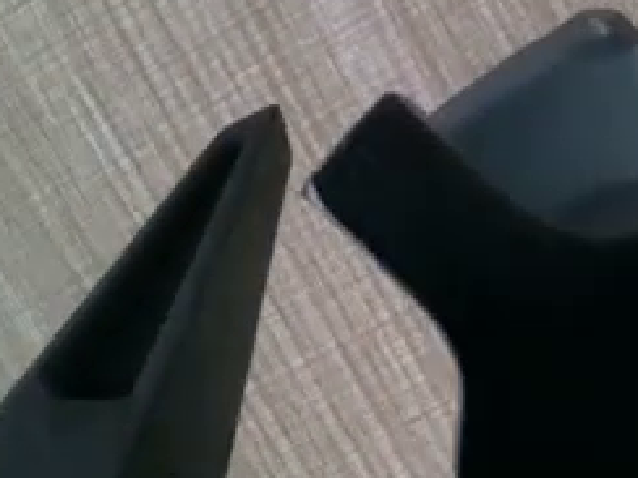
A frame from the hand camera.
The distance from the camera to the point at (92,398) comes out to 0.09 m.
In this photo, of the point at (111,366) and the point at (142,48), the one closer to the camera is the point at (111,366).
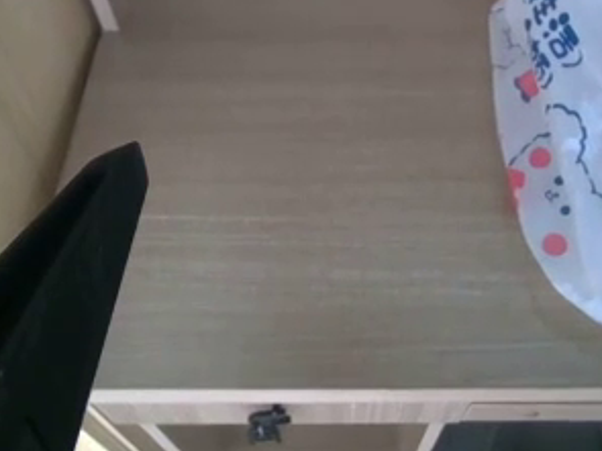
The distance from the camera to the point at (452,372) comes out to 0.44 m.
